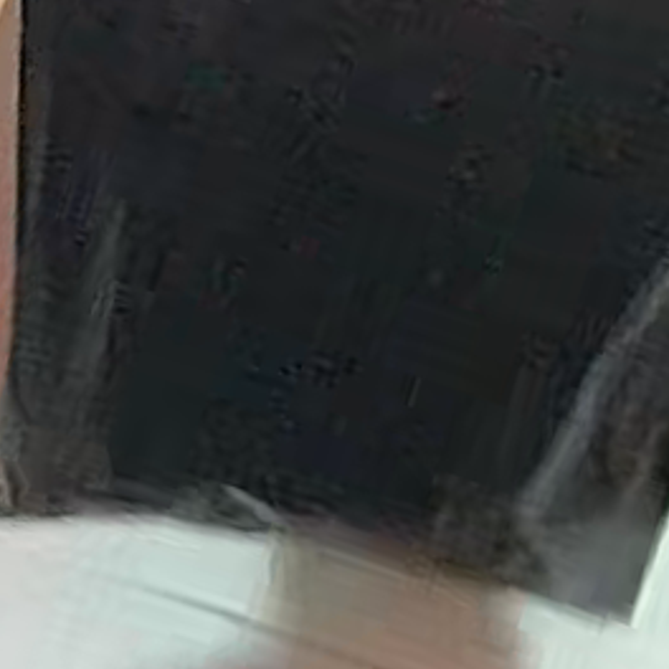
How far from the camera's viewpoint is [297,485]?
0.60 meters

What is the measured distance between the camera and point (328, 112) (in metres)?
0.50

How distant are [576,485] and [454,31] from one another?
18.3 centimetres

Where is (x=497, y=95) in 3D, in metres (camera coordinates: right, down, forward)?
(0.052, -0.076, 0.485)

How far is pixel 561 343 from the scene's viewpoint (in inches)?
20.74

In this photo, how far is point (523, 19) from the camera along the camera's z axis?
1.516 ft

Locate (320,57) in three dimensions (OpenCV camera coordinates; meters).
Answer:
(-0.004, -0.089, 0.488)

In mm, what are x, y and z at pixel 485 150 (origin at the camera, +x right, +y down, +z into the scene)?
(49, -60, 499)

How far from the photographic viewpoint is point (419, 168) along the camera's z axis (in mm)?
509

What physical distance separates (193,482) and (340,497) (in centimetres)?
5.9

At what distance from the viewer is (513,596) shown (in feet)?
2.11

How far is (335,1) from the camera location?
473mm

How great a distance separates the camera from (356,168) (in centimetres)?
51.4

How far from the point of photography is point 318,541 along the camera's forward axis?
62.2cm

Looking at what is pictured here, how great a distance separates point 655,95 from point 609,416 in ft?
0.42
